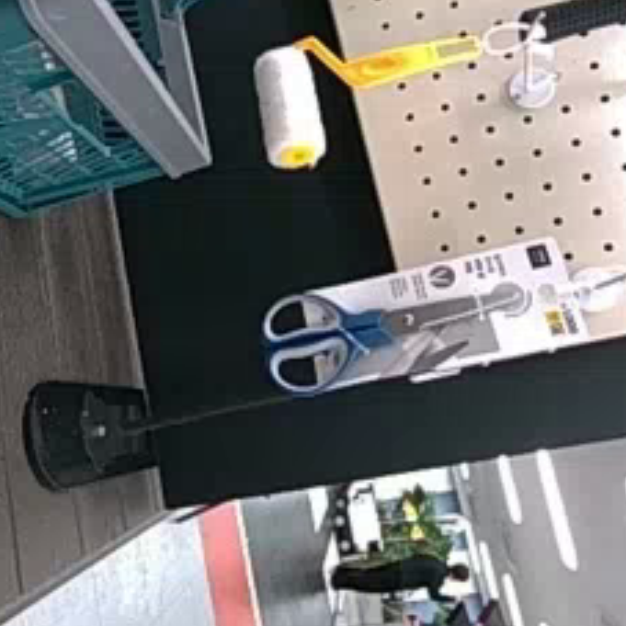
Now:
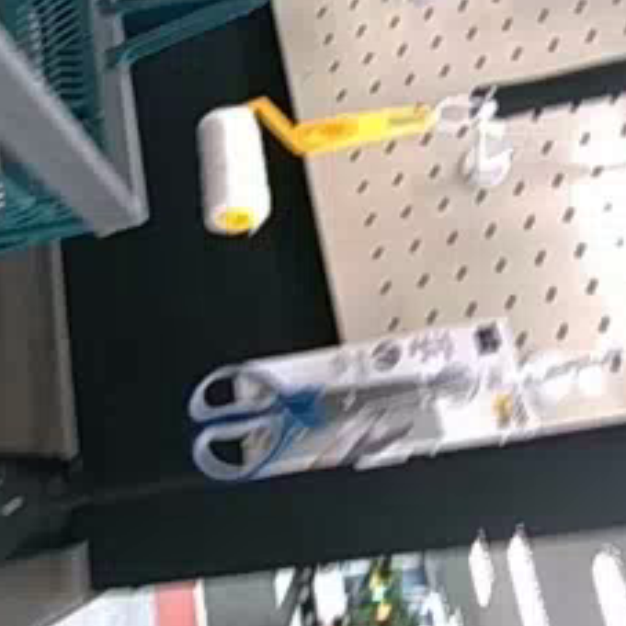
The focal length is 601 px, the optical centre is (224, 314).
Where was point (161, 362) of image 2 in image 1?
[220, 297]
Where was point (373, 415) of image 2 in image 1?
[431, 333]
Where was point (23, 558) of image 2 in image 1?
[113, 476]
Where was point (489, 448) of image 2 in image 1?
[540, 356]
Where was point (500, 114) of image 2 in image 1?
[549, 36]
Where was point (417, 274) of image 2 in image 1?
[466, 199]
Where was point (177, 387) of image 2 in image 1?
[237, 319]
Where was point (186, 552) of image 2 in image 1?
[254, 469]
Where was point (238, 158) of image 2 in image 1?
[294, 96]
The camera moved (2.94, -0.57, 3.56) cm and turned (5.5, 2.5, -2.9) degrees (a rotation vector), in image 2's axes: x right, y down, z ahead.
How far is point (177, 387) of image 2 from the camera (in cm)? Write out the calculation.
Match in image 1: (237, 319)
Lens distortion: small
With the camera's turn undone = (237, 319) rotated by (-5.5, -2.5, 2.9) degrees = (209, 377)
Disparity in x = 209 - 177 = 32 px
Pixels from centre = 209 - 224 = -15 px
Depth = (focal length * move right - pixels from centre * move ahead) / disparity = (601 * 2.94 - (-15) * 3.56) / 32 = (1766.94 - (-53.4)) / 32 = 1820.34 / 32 = 56.9 cm
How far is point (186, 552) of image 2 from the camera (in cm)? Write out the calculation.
Match in image 1: (254, 469)
Lens distortion: small
With the camera's turn undone = (254, 469) rotated by (-5.5, -2.5, 2.9) degrees = (219, 533)
Disparity in x = 219 - 186 = 33 px
Pixels from centre = 219 - 224 = -5 px
Depth = (focal length * move right - pixels from centre * move ahead) / disparity = (601 * 2.94 - (-5) * 3.56) / 33 = (1766.94 - (-17.8)) / 33 = 1784.74 / 33 = 54.1 cm
